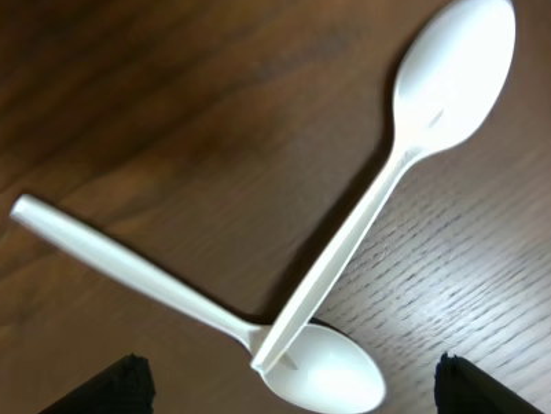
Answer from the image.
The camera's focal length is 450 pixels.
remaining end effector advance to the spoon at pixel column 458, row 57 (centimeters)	9.9
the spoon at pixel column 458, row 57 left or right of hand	right
